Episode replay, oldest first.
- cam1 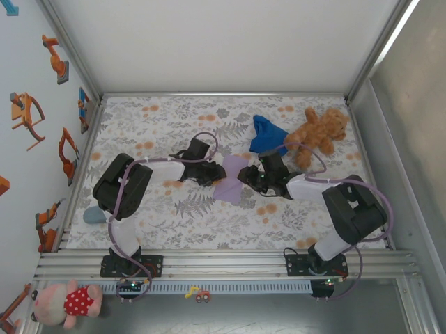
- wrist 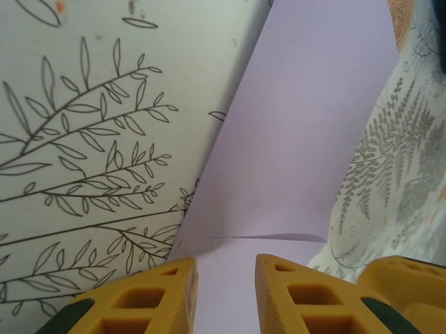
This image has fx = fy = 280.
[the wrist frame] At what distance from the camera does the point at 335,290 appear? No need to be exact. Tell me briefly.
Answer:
Around 66 mm.
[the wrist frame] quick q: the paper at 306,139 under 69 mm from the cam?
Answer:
No
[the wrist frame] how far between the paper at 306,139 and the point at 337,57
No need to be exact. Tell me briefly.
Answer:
Somewhere around 35 mm.
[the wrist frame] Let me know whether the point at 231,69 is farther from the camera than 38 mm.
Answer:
Yes
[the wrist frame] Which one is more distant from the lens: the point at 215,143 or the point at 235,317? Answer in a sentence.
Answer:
The point at 235,317 is the more distant one.
